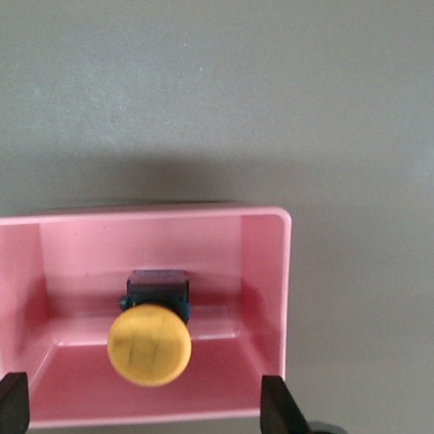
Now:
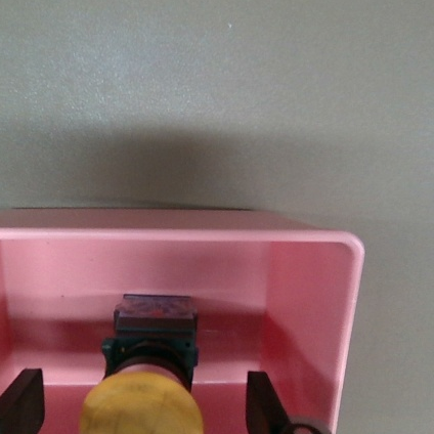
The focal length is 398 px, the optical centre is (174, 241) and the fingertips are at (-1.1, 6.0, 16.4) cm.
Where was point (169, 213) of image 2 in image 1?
[164, 205]
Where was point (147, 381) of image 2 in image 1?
[152, 310]
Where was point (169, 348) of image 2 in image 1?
[167, 300]
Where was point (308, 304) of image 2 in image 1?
[261, 264]
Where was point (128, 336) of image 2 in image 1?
[138, 294]
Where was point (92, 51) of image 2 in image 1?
[103, 92]
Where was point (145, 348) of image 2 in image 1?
[151, 299]
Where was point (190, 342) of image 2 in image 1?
[183, 297]
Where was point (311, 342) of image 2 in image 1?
[264, 292]
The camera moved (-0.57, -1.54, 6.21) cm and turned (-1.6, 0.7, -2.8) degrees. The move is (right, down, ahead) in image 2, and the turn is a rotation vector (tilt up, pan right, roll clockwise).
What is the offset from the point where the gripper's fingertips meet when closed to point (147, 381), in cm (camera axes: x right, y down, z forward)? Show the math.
Same point in image 1: (152, 310)
Lens distortion: small
Corrected for the turn = (152, 310) rotated by (1.6, -0.7, 2.8) degrees = (144, 297)
Shift in y = 297 - 381 = -84 px
Pixels from centre = 297 - 241 = 56 px
Depth = (focal length * move down - pixels from centre * move ahead) / shift = (398 * (-1.54) - 56 * 6.21) / (-84) = (-612.92 - 347.76) / (-84) = -960.68 / (-84) = 11.4 cm
Right of the camera = (x - centre x) * depth / focal length = (147 - 174) * 11.4 / 398 = -0.8 cm
Down from the camera = (y - centre y) * depth / focal length = (381 - 241) * 11.4 / 398 = 4.0 cm
From the fingertips = (right, down, depth) - fingertips = (-0.8, 4.0, 11.4) - (-1.1, 6.0, 16.4) = (0.3, -2.0, -5.0) cm
Between the fingers? no
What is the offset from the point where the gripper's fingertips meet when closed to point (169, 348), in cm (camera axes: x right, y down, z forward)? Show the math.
Same point in image 1: (167, 300)
Lens distortion: small
Corrected for the turn = (167, 300) rotated by (1.6, -0.7, 2.8) degrees = (160, 288)
Shift in y = 288 - 348 = -60 px
Pixels from centre = 288 - 241 = 47 px
Depth = (focal length * move down - pixels from centre * move ahead) / shift = (398 * (-1.54) - 47 * 6.21) / (-60) = (-612.92 - 291.87) / (-60) = -904.79 / (-60) = 15.1 cm
Right of the camera = (x - centre x) * depth / focal length = (169 - 174) * 15.1 / 398 = -0.2 cm
Down from the camera = (y - centre y) * depth / focal length = (348 - 241) * 15.1 / 398 = 4.1 cm
From the fingertips = (right, down, depth) - fingertips = (-0.2, 4.1, 15.1) - (-1.1, 6.0, 16.4) = (0.9, -1.9, -1.3) cm
Between the fingers? no
